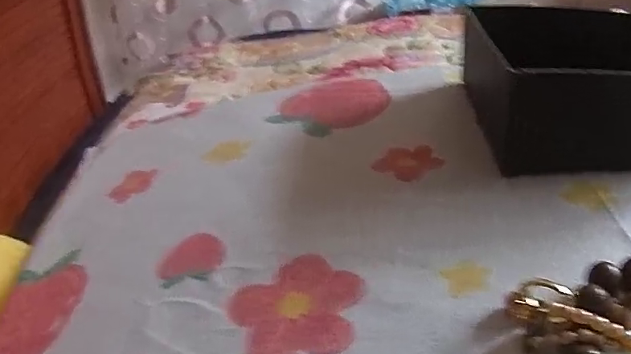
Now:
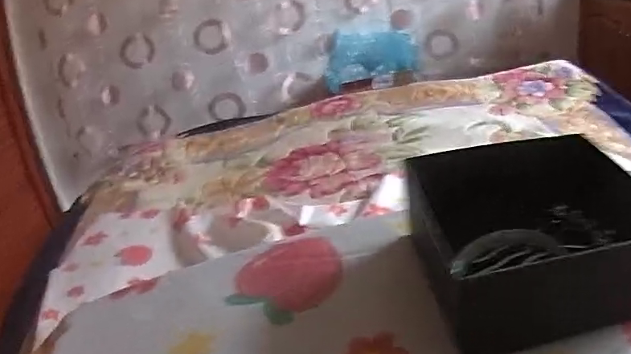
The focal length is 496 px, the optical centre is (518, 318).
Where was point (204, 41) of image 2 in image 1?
out of view
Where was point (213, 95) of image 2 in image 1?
[269, 11]
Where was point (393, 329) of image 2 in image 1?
[433, 145]
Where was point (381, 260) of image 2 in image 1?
[429, 97]
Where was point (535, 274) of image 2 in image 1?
[585, 83]
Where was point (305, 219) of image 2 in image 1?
hidden
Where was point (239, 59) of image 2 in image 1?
out of view
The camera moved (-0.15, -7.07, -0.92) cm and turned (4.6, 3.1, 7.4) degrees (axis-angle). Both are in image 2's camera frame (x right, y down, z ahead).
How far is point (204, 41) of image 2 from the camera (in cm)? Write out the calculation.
Match in image 1: out of view, so can't triangulate
Depth by eye ≈ 138.7 cm
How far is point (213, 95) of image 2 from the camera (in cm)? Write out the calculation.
Match in image 1: (269, 11)
Lens distortion: too large to triangulate
Depth by eye ≈ 155.1 cm
